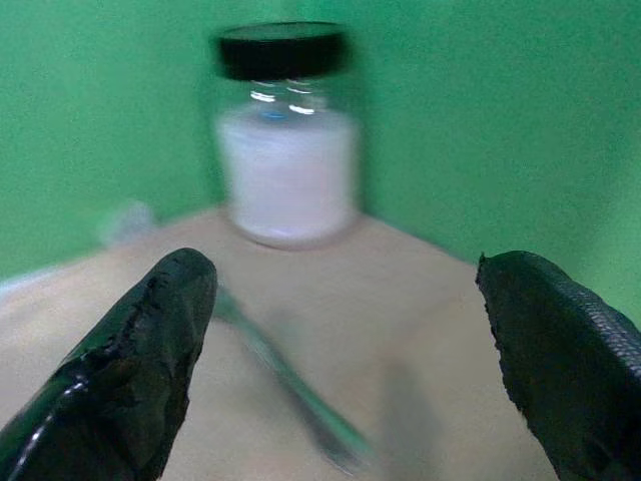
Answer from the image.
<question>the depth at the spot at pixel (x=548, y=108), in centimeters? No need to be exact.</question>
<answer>I'd say 23 cm.</answer>
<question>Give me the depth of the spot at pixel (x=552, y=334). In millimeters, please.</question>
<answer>I'd say 71 mm.</answer>
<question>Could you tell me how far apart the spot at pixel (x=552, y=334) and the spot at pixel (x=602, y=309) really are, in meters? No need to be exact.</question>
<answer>Straight line: 0.01 m.</answer>
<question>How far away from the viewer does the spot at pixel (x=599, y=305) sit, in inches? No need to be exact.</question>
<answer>About 3 in from the camera.</answer>
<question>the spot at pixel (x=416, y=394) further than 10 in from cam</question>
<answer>nope</answer>
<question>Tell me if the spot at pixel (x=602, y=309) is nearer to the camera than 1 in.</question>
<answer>nope</answer>
